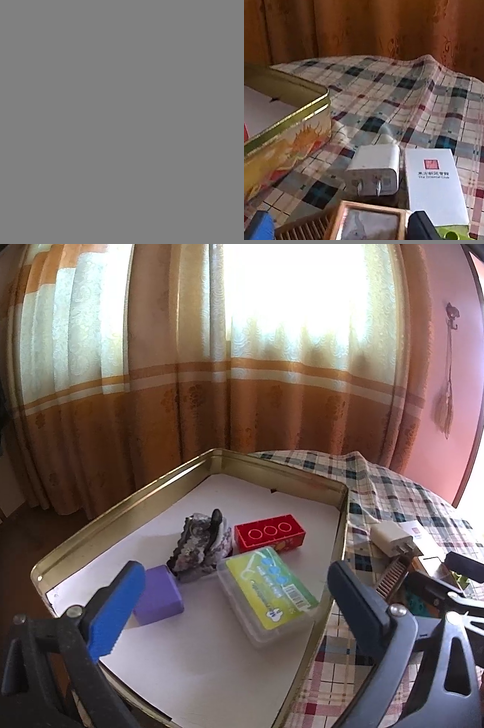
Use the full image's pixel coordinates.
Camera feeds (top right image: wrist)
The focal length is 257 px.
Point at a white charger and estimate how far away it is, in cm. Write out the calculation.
Pixel: (374, 176)
Opposite edges: (346, 169), (399, 169)
Size in the image = 399 - 346 = 53 px
Real size ≈ 3.6 cm
Depth = focal length * real size / size in the image = 257 * 3.6 / 53 = 17.5 cm
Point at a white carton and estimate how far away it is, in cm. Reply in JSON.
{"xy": [437, 191], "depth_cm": 16.3}
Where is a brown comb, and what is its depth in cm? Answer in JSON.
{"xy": [299, 237], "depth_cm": 15.6}
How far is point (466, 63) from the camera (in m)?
0.577
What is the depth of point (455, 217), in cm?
14.5
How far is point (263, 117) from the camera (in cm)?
27.5
